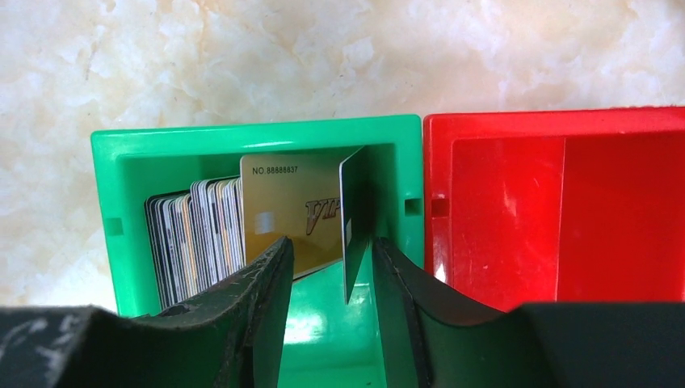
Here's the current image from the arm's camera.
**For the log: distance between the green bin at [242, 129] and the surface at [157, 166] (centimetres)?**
The distance separating the green bin at [242, 129] and the surface at [157, 166] is roughly 4.1 centimetres.

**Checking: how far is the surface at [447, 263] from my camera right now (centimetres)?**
The z-distance from the camera to the surface at [447, 263] is 13.5 centimetres.

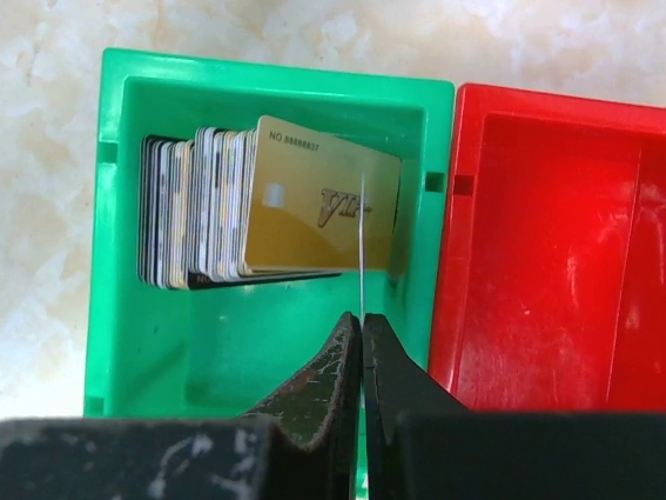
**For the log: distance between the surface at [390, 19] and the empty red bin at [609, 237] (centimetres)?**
The distance separating the surface at [390, 19] and the empty red bin at [609, 237] is roughly 15.3 centimetres.

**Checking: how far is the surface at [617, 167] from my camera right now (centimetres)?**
The z-distance from the camera to the surface at [617, 167] is 24.2 centimetres.

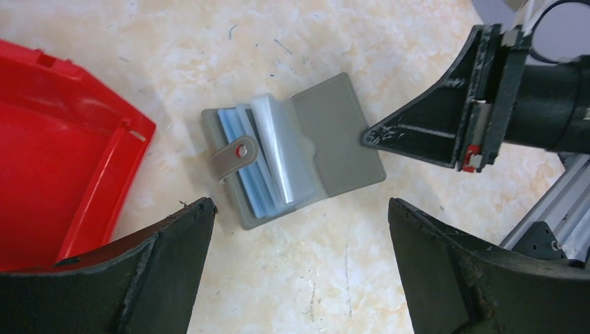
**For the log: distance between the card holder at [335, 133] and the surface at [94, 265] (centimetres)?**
The distance separating the card holder at [335, 133] and the surface at [94, 265] is roughly 23.7 centimetres.

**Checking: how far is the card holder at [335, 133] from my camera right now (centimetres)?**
The z-distance from the camera to the card holder at [335, 133] is 28.5 centimetres.

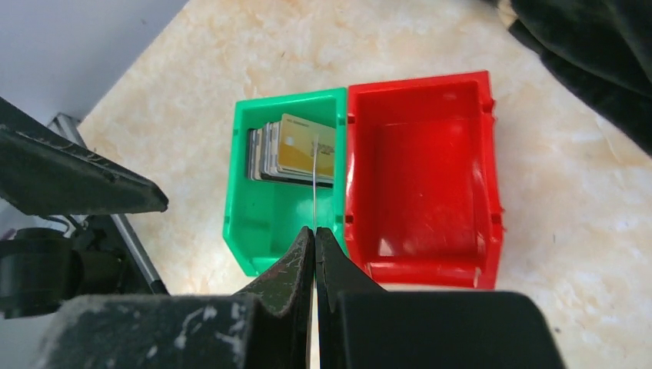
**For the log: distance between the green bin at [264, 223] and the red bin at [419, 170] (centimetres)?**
The distance separating the green bin at [264, 223] and the red bin at [419, 170] is roughly 17.7 centimetres.

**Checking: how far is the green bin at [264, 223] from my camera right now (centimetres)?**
The z-distance from the camera to the green bin at [264, 223] is 37.2 centimetres.

